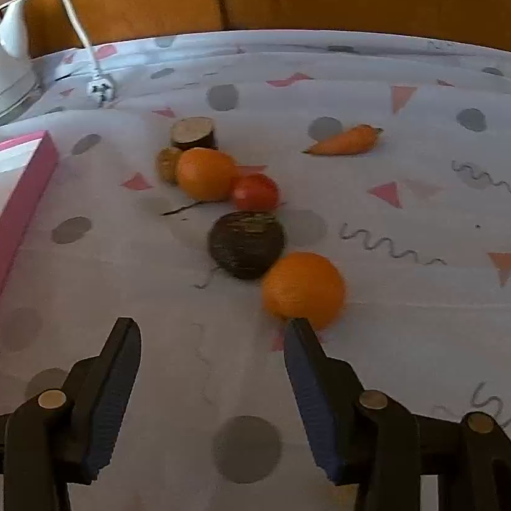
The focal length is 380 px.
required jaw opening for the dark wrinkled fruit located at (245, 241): 4.2 centimeters
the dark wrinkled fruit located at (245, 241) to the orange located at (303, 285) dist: 4.9 centimeters
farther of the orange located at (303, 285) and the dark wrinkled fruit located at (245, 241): the dark wrinkled fruit
